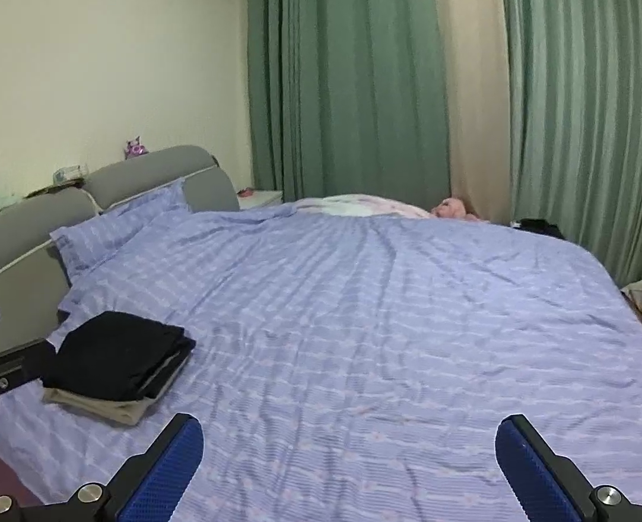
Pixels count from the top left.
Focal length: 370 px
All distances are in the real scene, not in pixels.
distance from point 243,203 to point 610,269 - 2.64 meters
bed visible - yes
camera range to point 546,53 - 1.69 meters
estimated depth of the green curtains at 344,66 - 2.25 meters
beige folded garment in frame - yes
